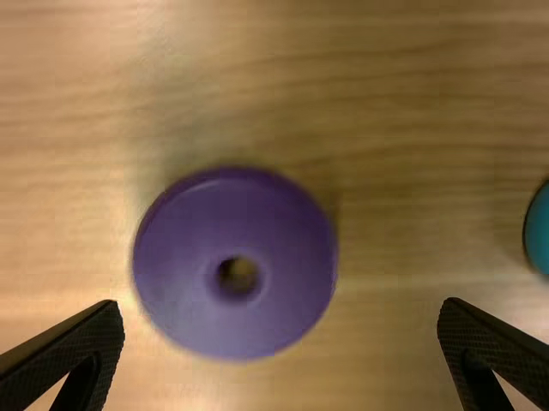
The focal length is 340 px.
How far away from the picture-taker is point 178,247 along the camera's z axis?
0.114 meters

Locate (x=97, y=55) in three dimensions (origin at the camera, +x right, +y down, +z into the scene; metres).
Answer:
(-0.061, -0.050, 0.112)

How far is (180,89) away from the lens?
118 millimetres

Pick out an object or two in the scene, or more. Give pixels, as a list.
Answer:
- purple ring [237,318]

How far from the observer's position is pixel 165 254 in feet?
0.374

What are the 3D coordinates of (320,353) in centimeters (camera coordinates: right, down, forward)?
(2.0, 6.9, 15.3)

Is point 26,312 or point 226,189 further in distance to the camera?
point 26,312

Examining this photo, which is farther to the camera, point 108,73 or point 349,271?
point 349,271

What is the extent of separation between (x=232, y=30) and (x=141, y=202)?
2.77 inches

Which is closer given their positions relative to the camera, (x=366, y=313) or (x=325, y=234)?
(x=325, y=234)

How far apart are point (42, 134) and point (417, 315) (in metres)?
0.169

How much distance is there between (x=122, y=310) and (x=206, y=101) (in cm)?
9.2

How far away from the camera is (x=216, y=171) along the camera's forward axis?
0.118m

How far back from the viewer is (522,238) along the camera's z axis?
0.480 ft

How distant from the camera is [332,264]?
122 millimetres

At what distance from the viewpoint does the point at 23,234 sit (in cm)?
12.7

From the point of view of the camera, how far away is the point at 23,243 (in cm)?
12.8

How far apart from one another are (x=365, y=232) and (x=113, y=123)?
0.105 meters
